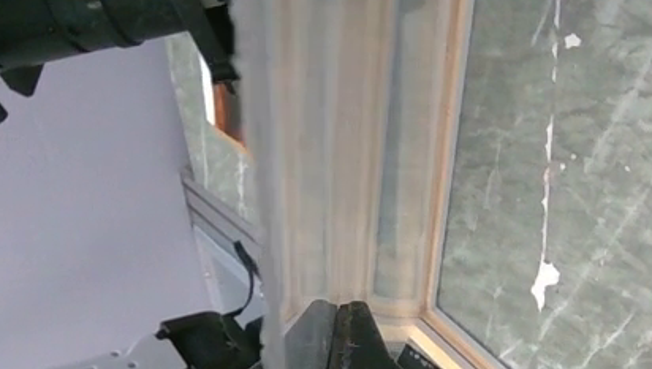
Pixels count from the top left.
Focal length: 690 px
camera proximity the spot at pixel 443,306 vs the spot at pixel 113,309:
The spot at pixel 443,306
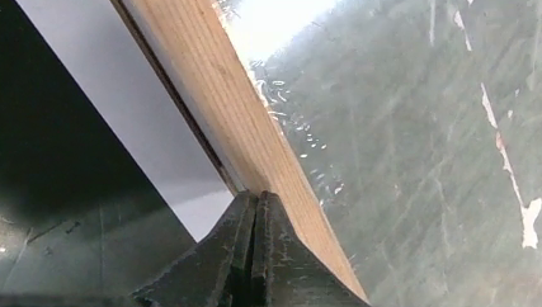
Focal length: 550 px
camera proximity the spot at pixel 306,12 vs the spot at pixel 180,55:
The spot at pixel 180,55
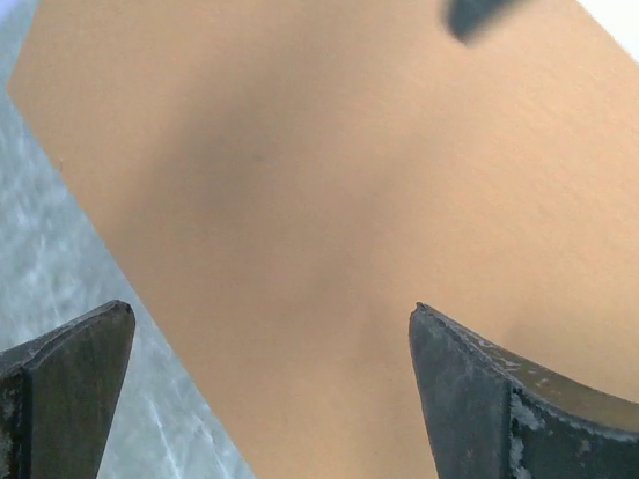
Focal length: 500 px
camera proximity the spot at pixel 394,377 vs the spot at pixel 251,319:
The spot at pixel 394,377
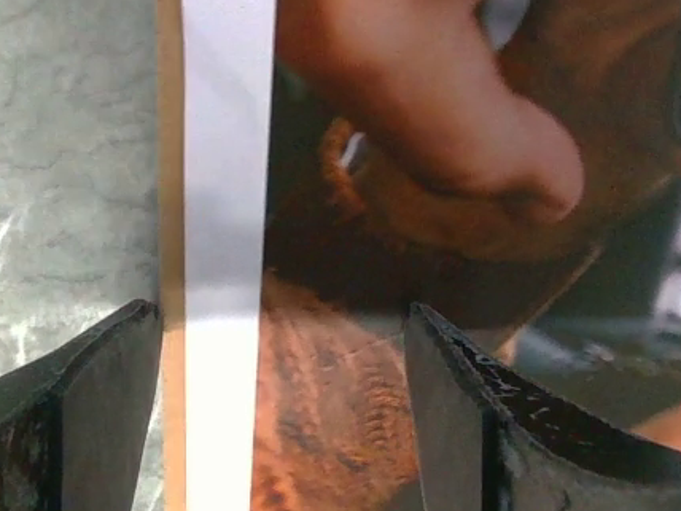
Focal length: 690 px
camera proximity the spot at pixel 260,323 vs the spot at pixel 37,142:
The spot at pixel 37,142
